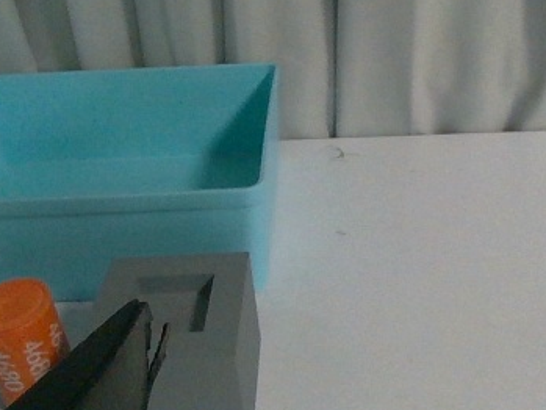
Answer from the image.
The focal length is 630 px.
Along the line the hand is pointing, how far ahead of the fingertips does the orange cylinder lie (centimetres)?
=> 18.7
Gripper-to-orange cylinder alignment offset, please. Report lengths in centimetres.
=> left 19.0, down 18.4
